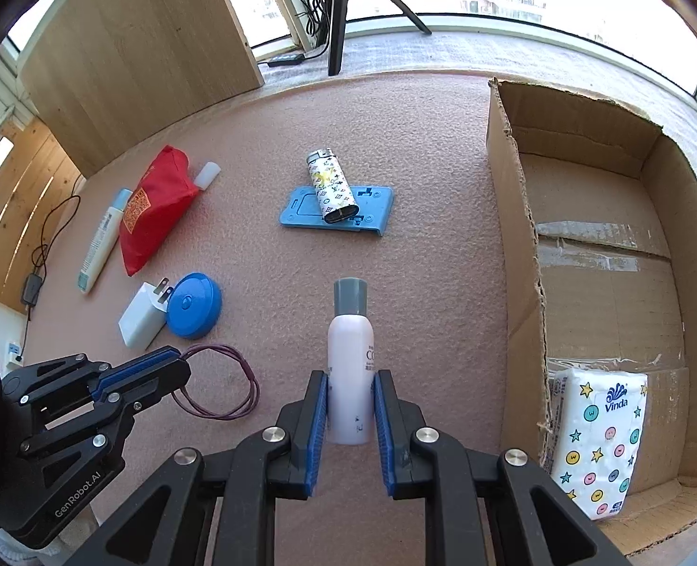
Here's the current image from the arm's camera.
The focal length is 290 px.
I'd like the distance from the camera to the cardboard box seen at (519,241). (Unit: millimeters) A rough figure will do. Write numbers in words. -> one hundred seventeen millimetres
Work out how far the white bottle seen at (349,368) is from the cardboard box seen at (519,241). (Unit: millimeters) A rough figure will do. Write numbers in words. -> ninety-five millimetres
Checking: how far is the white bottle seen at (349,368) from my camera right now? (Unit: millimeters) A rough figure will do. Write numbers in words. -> one hundred thirteen millimetres
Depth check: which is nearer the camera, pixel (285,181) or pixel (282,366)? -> pixel (282,366)
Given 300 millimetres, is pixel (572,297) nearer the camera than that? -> yes
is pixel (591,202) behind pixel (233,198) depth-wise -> no
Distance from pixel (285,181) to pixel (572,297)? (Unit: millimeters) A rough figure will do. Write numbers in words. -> two hundred twenty-six millimetres
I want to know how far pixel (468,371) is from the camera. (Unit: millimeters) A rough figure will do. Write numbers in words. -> one hundred forty-one millimetres
